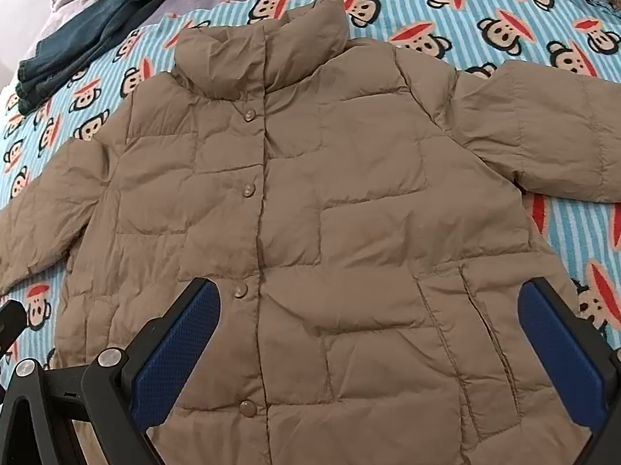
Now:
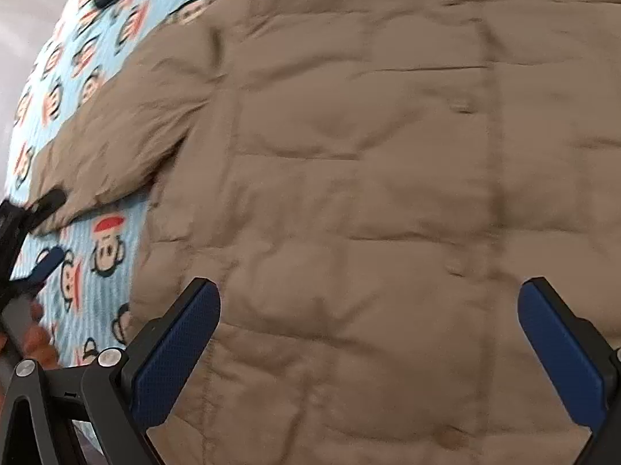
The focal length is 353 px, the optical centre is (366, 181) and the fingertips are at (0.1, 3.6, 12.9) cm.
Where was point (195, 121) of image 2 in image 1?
[92, 212]
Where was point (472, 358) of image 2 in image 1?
[249, 348]
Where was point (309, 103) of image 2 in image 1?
[158, 198]
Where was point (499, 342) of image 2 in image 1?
[261, 336]
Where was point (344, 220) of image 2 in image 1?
[175, 269]
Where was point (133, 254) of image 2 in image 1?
[56, 309]
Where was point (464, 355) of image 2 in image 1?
[244, 346]
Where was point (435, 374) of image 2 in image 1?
[228, 361]
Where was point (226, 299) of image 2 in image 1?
[112, 326]
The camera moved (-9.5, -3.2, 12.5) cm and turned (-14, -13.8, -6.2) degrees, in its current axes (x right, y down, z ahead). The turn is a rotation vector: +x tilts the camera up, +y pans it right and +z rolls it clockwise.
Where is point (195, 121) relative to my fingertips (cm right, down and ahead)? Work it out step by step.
Match in image 1: (92, 212)
Lens distortion: too large to triangulate
Estimated depth ~ 25.9 cm
Right of the camera ~ -13.9 cm
Down from the camera ~ -4.8 cm
Offset = (right, down, depth) - fingertips = (-13.9, -4.8, 25.9) - (0.1, 3.6, 12.9) = (-14.0, -8.4, 13.0) cm
Between the fingers? no
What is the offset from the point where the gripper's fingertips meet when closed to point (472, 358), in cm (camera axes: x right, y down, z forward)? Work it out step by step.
Match in image 1: (249, 348)
Lens distortion: too large to triangulate
Estimated depth ~ 15.9 cm
Right of the camera ~ 5.4 cm
Down from the camera ~ 9.1 cm
Offset = (right, down, depth) - fingertips = (5.4, 9.1, 15.9) - (0.1, 3.6, 12.9) = (5.3, 5.5, 3.0) cm
Between the fingers? no
